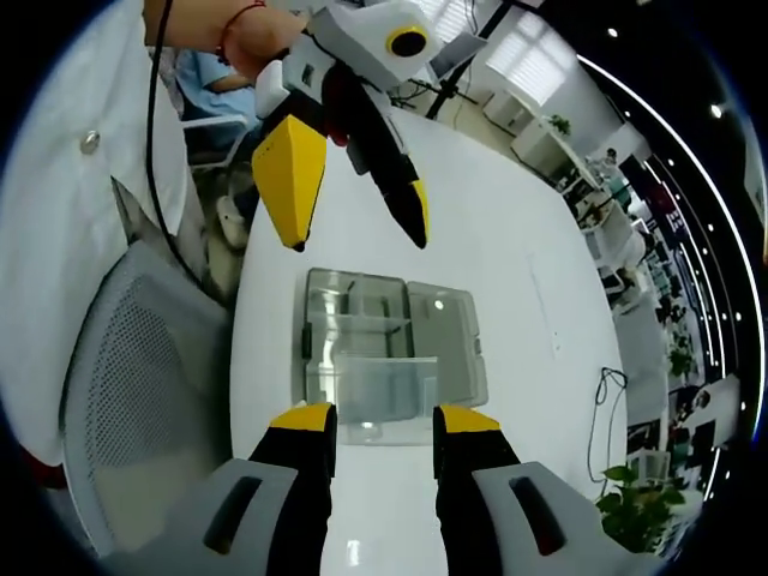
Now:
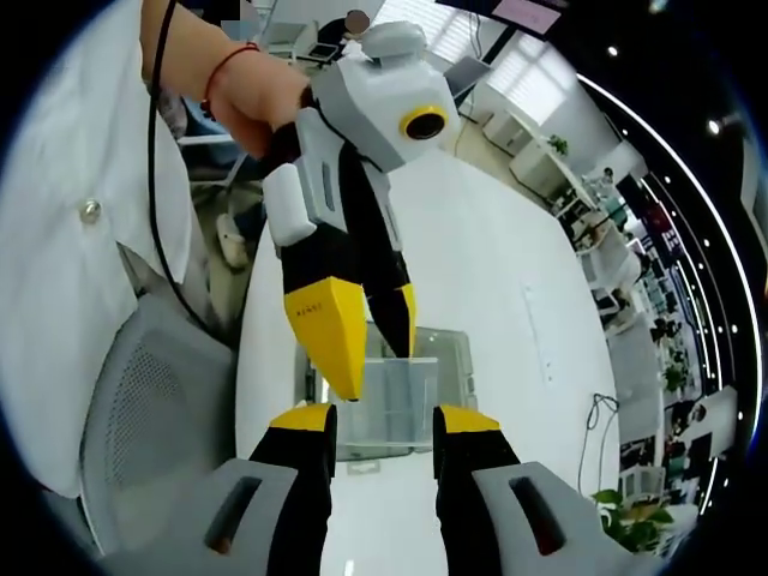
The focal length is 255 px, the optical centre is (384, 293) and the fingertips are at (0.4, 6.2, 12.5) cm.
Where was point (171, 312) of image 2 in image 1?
[163, 262]
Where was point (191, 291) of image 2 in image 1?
[187, 248]
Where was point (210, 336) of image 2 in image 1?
[205, 294]
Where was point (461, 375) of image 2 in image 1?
[467, 335]
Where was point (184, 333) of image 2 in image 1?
[177, 285]
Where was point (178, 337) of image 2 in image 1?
[170, 289]
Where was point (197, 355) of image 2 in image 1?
[190, 310]
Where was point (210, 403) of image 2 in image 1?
[203, 365]
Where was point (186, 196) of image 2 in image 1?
[184, 154]
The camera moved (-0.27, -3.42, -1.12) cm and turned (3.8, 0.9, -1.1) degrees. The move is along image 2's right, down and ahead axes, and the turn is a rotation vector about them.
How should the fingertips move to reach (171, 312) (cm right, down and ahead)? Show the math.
In image 1: (163, 262)
Lens distortion: too large to triangulate
Depth ≈ 15.3 cm
Right of the camera ≈ -17.4 cm
Down from the camera ≈ 1.5 cm
Offset = (right, down, depth) - fingertips = (-17.4, 1.5, 15.3) - (0.4, 6.2, 12.5) = (-17.8, -4.7, 2.8) cm
If I closed now, would that point be between the fingertips? no
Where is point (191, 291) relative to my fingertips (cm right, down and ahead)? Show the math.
In image 1: (187, 248)
Lens distortion: too large to triangulate
Depth ≈ 22.2 cm
Right of the camera ≈ -21.3 cm
Down from the camera ≈ -0.3 cm
Offset = (right, down, depth) - fingertips = (-21.3, -0.3, 22.2) - (0.4, 6.2, 12.5) = (-21.7, -6.5, 9.7) cm
If I closed now, would that point be between the fingertips? no
